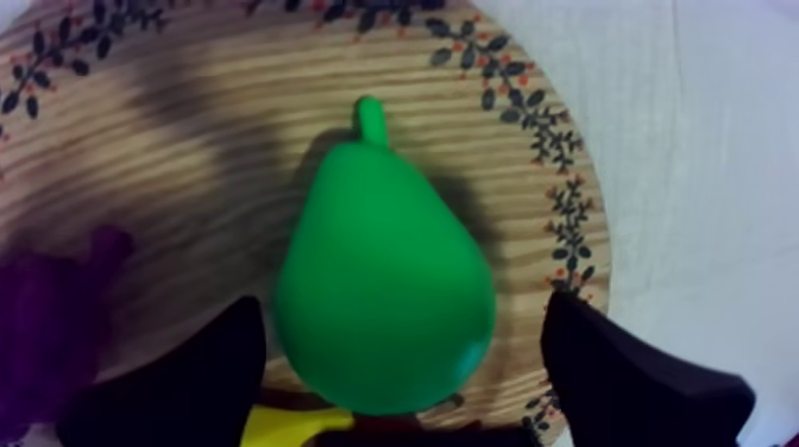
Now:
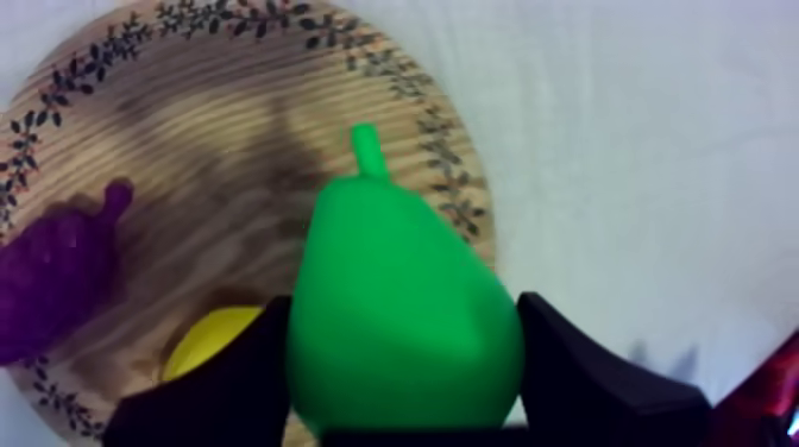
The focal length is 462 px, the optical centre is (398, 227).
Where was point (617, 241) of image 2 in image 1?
[703, 346]
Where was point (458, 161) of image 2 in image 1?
[587, 253]
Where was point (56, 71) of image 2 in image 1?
[39, 33]
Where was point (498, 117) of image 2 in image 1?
[637, 198]
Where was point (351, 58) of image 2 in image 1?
[489, 93]
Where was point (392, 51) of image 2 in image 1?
[544, 94]
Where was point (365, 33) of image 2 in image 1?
[514, 60]
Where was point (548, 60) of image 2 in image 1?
[699, 134]
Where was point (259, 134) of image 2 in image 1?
hidden
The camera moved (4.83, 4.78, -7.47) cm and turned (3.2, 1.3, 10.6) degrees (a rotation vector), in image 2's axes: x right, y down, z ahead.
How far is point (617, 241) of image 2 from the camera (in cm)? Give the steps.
Match in image 1: (703, 346)
Lens distortion: too large to triangulate
Depth ≈ 34.7 cm
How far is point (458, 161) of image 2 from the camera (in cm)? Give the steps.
Match in image 1: (587, 253)
Lens distortion: too large to triangulate
Depth ≈ 27.8 cm
